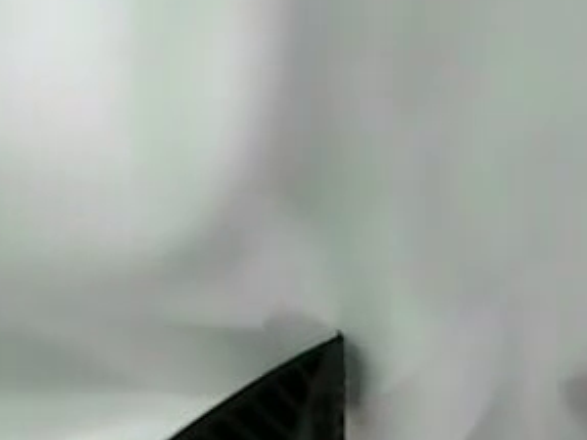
depth reading for the spot at (138, 23) = 12.1 centimeters
camera-to-spot at (289, 412) distance = 11.7 centimeters
farther from lens, the spot at (9, 342) or the spot at (446, 127) = The spot at (9, 342)
the spot at (52, 170) depth (from camera) = 13.2 centimeters
camera range to the spot at (475, 220) = 13.0 centimeters
